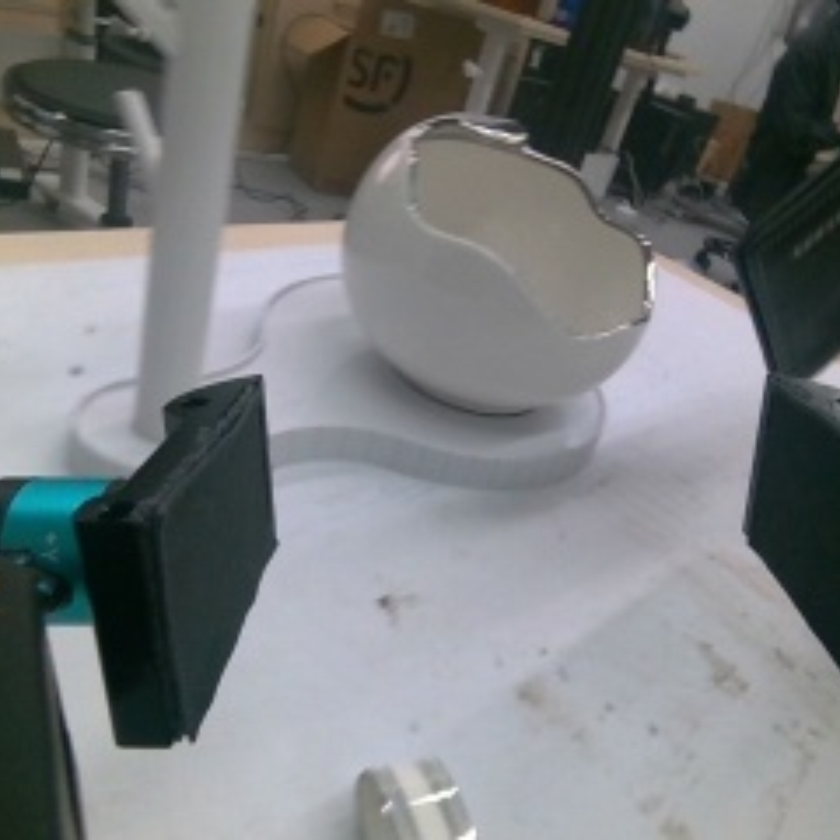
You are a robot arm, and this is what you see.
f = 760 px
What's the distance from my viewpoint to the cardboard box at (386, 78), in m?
About 2.475 m from the camera.
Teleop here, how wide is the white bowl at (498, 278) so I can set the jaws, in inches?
The white bowl at (498, 278): about 4.9 in.
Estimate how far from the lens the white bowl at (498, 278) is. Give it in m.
0.266 m, roughly.
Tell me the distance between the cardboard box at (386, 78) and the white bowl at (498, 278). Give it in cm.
It's about 246.2 cm.
